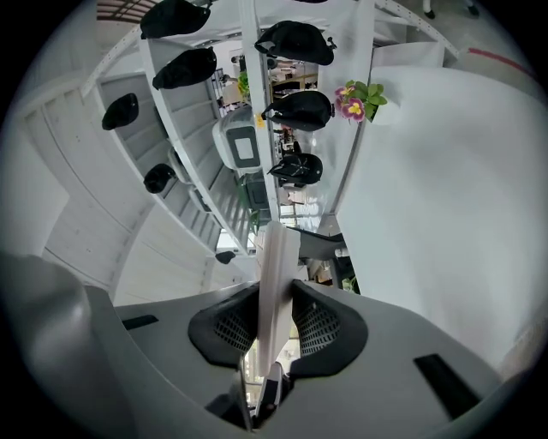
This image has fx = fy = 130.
Determine whether the calculator at (278, 256) is positioned at a distance of less than 0.2 m from the camera.
[A] No
[B] Yes
Answer:
B
Which of the surface at (373, 240) and the surface at (175, 248) is the camera farther from?
[A] the surface at (175, 248)
[B] the surface at (373, 240)
Answer:
A
Could you estimate how far the surface at (228, 274) is from the camera?
[A] 3.8 m
[B] 6.7 m
Answer:
A
I want to know how far the surface at (231, 268) is from the camera.
[A] 4.0 m
[B] 2.5 m
Answer:
A
Depth reading at the surface at (164, 225)?
[A] 13.2 m
[B] 3.3 m
[C] 6.6 m
[D] 1.7 m
Answer:
D
Is the surface at (226, 172) or the surface at (365, 266) the nearer one?
[A] the surface at (365, 266)
[B] the surface at (226, 172)
Answer:
A
